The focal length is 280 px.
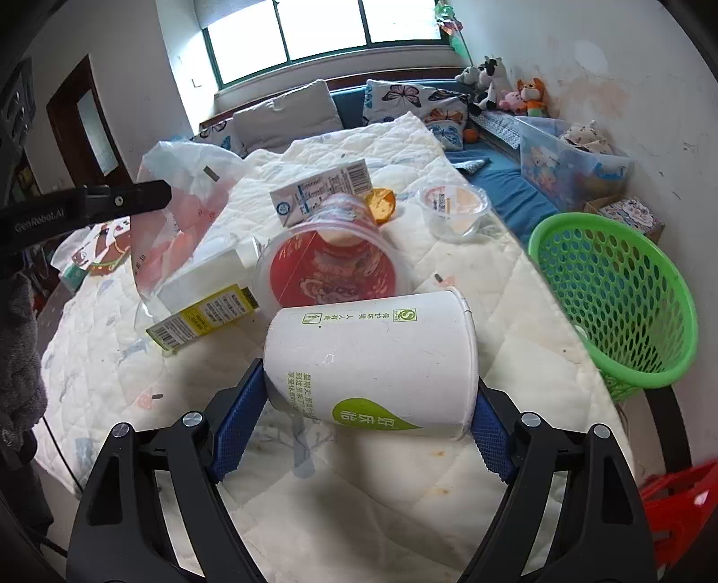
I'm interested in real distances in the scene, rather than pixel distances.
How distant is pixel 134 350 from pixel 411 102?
1.570m

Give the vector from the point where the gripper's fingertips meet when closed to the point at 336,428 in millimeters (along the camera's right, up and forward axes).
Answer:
(-15, -43, 16)

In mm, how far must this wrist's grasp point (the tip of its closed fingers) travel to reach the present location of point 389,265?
53

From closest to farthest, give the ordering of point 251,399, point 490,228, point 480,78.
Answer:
point 251,399, point 490,228, point 480,78

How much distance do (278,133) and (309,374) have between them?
5.232ft

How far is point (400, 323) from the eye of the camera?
103mm

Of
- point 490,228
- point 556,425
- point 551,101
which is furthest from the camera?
point 551,101

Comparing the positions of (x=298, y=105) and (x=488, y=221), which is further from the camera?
(x=298, y=105)

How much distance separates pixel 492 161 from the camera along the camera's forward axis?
106.6 cm

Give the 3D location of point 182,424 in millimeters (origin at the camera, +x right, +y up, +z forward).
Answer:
(-54, -41, 64)

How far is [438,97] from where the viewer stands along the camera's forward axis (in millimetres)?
1217

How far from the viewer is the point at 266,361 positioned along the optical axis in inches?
4.39

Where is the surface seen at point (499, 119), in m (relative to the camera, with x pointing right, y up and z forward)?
(0.690, 0.848, 1.060)

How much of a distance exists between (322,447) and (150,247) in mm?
159

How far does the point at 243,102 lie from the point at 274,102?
86.9 cm

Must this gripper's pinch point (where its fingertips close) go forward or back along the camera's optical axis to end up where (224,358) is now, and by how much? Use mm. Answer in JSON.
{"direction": "forward", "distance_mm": 63}

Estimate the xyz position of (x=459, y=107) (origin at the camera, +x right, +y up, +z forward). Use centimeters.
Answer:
(54.5, 100.7, 122.6)

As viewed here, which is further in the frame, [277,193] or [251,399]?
[277,193]

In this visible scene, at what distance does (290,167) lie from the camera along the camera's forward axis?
469mm

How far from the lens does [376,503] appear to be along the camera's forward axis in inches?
4.33

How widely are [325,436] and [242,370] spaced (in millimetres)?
82

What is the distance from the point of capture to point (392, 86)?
122.0 cm

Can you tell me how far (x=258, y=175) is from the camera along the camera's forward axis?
474mm

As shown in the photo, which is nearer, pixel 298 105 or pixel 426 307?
pixel 426 307

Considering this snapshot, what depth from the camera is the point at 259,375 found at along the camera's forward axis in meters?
0.105

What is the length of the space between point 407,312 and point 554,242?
12.75 inches

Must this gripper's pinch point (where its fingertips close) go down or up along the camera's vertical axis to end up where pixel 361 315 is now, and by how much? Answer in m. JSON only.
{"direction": "up", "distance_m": 0.026}
